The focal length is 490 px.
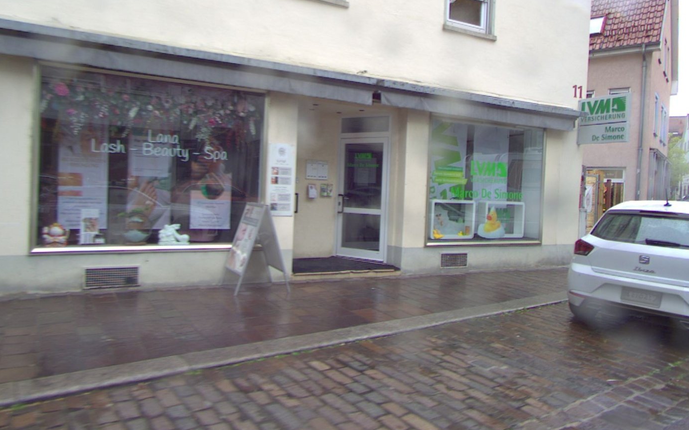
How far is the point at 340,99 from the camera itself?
7.67m

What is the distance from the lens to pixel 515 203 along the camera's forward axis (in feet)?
32.3

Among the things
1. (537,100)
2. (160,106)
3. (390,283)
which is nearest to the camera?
(160,106)

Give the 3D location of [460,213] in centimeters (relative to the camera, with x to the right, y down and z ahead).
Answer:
(213, -4, 924)

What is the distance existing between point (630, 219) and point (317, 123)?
16.6 ft

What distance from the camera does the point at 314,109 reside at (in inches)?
340

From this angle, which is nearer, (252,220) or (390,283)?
(252,220)

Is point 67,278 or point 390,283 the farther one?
point 390,283

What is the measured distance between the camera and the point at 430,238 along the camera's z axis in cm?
833

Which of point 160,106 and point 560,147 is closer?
point 160,106

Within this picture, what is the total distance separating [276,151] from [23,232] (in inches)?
129

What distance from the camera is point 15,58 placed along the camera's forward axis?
532 cm

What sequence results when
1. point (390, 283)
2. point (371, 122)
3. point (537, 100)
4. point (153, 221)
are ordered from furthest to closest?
point (371, 122)
point (537, 100)
point (390, 283)
point (153, 221)

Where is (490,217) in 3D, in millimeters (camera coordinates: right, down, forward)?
(2629, 34, 9087)

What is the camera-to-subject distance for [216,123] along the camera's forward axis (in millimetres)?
7202

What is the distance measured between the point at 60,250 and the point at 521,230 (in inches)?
319

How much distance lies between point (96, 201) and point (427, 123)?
522 centimetres

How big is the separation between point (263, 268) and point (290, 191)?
1.14 meters

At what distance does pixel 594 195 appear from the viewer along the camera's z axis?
1541 cm

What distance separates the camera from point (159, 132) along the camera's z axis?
6.71m

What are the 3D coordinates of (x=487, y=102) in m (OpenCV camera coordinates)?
(2.47, -1.87, 8.62)

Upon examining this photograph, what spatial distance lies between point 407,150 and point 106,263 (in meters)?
4.80

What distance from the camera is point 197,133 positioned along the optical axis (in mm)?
6755
